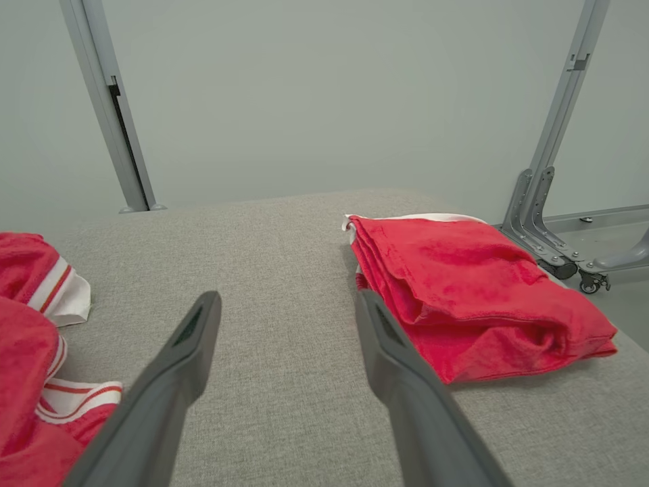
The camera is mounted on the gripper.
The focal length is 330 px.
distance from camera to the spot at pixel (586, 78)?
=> approximately 91cm
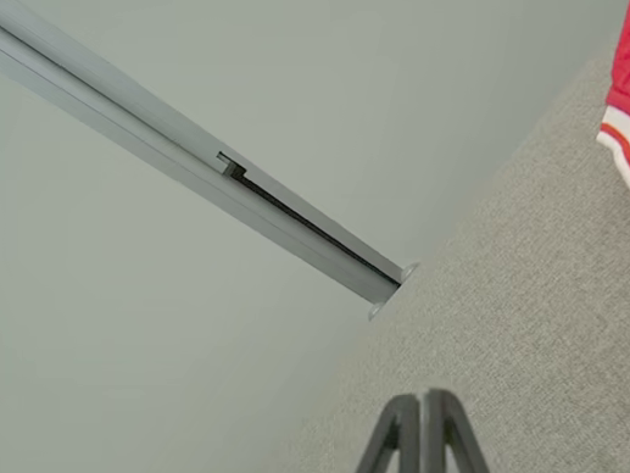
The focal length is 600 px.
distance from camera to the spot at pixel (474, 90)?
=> approximately 74cm
